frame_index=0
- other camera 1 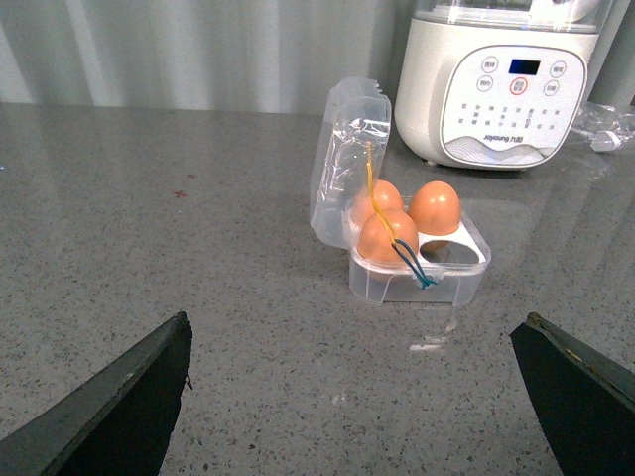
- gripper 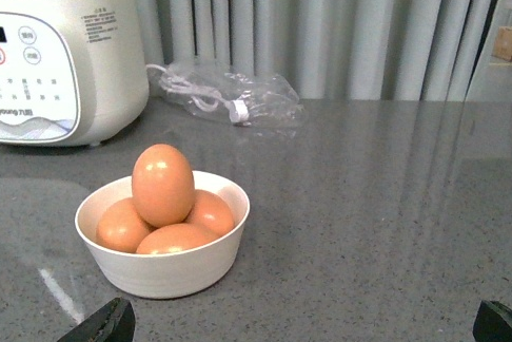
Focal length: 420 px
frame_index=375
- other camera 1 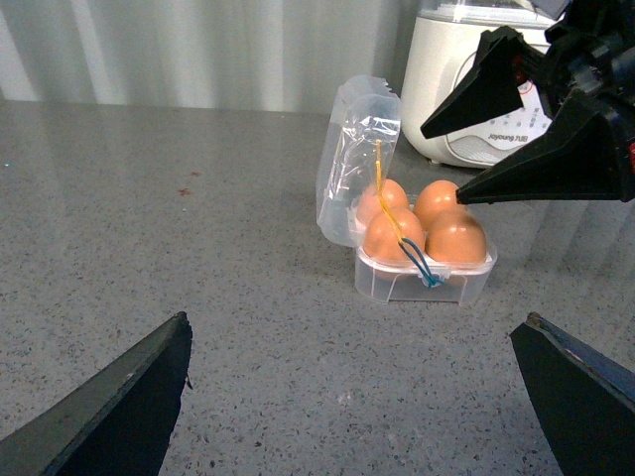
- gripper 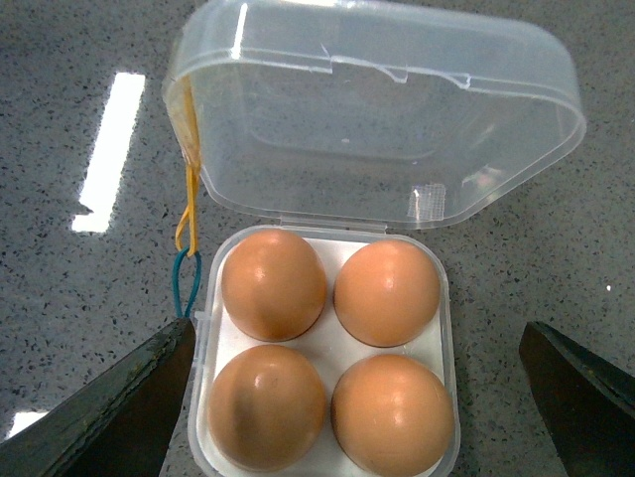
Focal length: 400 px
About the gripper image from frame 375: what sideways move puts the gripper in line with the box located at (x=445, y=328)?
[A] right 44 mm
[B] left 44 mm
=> [A] right 44 mm
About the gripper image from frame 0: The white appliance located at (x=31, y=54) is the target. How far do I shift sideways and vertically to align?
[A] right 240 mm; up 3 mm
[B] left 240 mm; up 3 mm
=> [B] left 240 mm; up 3 mm
